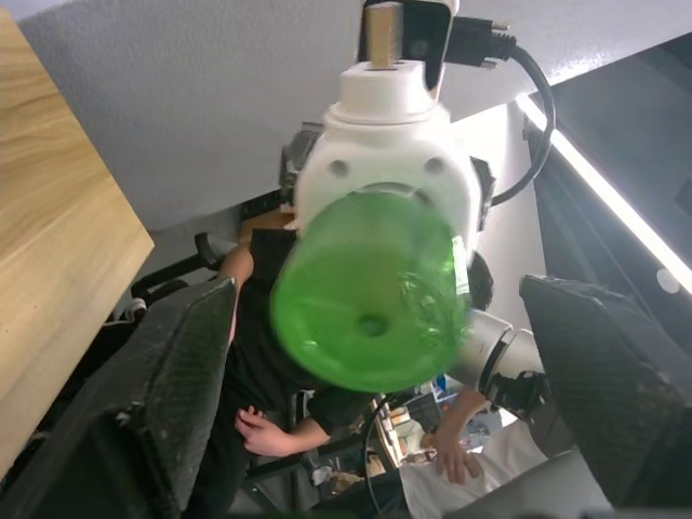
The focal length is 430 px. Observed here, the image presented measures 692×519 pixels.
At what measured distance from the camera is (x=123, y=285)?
48.2 centimetres

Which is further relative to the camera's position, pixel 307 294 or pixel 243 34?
pixel 243 34

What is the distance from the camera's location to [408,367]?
9.5cm

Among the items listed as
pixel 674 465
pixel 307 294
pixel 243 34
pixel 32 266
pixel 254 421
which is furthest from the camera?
pixel 254 421

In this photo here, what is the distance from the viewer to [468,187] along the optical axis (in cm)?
11.5

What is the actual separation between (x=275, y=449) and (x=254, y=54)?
78.6cm

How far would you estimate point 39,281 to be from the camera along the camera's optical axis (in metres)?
0.359

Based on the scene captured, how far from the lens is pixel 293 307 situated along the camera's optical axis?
9.5 centimetres

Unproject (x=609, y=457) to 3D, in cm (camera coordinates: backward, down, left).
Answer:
(-7.1, 3.4, -4.4)

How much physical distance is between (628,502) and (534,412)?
268 millimetres

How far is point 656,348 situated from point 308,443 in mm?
984

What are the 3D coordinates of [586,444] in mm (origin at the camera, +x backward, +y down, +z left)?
(-77, 34, -43)

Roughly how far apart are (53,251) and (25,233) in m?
0.031

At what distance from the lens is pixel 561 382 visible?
0.085 m

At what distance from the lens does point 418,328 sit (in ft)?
0.298

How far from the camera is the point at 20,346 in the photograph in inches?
12.56

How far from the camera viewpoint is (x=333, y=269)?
0.089m

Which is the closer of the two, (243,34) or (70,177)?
(70,177)

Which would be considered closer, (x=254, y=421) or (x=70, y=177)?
(x=70, y=177)

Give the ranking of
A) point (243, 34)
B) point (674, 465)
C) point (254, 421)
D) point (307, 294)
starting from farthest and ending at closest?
point (254, 421) → point (243, 34) → point (307, 294) → point (674, 465)

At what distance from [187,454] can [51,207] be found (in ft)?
1.395

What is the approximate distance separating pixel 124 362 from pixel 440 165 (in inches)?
3.39

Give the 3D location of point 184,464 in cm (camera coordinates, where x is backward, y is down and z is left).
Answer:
(-7.0, 3.4, 2.7)
